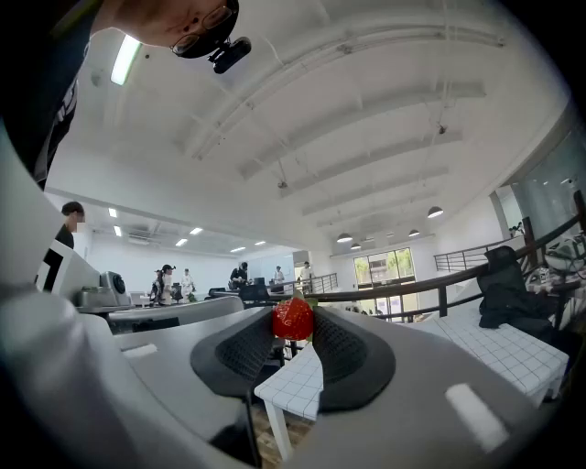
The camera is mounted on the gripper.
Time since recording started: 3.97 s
Operator: Where along the depth axis is the red strawberry @ 293,318, counting from the camera (m)? Answer in JSON.
Robot: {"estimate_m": 0.10}
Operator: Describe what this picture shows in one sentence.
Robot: A wide fisheye view shows a gripper with two black fingers holding a red strawberry in a bright, white-ceilinged room with white tables, a dark railing and several people.
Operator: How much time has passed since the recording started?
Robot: 3.97 s have passed since the recording started.
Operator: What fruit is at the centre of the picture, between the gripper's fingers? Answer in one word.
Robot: Strawberry
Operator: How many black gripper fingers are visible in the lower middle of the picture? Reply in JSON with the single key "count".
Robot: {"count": 2}
